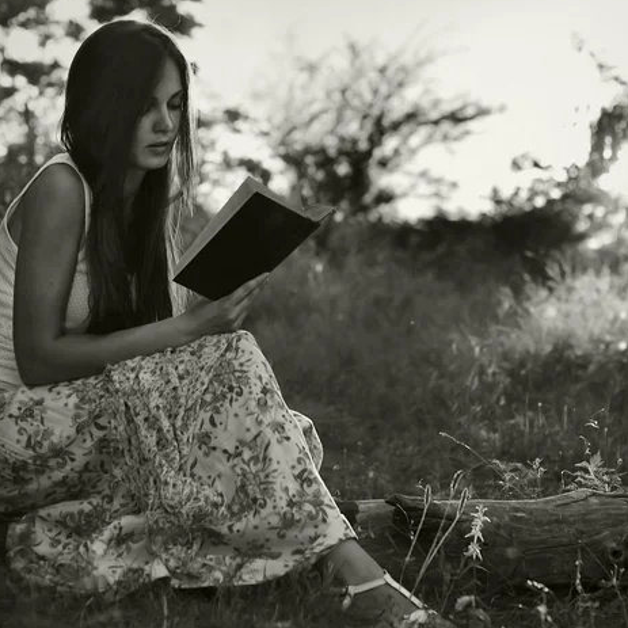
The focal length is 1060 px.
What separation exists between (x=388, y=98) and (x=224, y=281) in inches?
385

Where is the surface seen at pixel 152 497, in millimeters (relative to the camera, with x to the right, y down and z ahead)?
(-371, 420, 2431)

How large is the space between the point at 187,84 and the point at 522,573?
1526 millimetres

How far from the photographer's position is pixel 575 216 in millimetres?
10268

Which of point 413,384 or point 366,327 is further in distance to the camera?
point 366,327

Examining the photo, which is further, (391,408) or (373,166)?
(373,166)

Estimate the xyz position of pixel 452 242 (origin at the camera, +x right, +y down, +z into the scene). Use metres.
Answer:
(1.39, -0.72, 10.75)

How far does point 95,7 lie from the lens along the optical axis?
6.73m

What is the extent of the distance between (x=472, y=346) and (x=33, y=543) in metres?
3.39

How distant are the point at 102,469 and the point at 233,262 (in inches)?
23.9

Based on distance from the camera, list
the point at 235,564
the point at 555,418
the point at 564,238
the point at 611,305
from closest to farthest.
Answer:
1. the point at 235,564
2. the point at 555,418
3. the point at 611,305
4. the point at 564,238

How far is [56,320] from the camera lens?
2527mm

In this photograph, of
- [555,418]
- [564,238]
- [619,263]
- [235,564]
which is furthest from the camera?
[564,238]

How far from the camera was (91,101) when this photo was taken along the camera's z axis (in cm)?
264

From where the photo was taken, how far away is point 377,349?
5.78 m

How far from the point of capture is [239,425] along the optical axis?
2402 millimetres

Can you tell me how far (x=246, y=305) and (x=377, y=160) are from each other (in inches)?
376

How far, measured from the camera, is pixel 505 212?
10.5 meters

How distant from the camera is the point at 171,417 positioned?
8.06ft

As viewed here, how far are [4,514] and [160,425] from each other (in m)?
0.55

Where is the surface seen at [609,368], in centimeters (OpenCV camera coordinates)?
(146, 27, 526)

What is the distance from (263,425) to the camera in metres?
2.39

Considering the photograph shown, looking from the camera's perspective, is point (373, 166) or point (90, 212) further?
point (373, 166)
